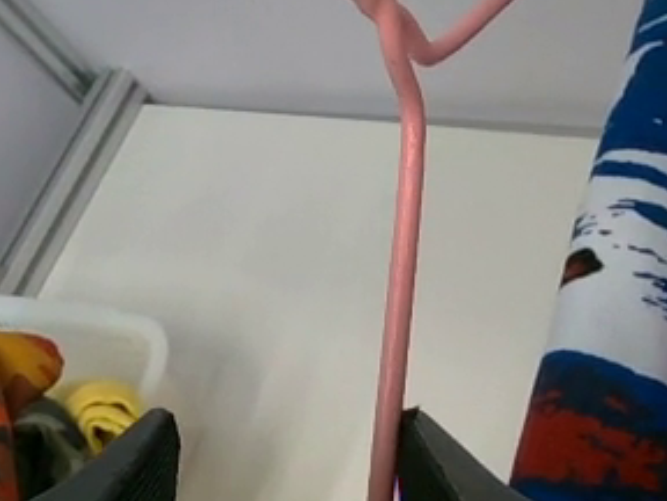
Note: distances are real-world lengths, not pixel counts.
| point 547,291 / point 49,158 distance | 567 millimeters |
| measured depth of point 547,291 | 590 millimeters |
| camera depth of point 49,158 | 937 millimeters |
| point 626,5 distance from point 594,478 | 402 millimeters |
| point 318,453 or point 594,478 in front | Point 594,478 |
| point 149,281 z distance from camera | 778 millimeters |
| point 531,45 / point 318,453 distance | 303 millimeters |
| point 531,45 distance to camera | 606 millimeters |
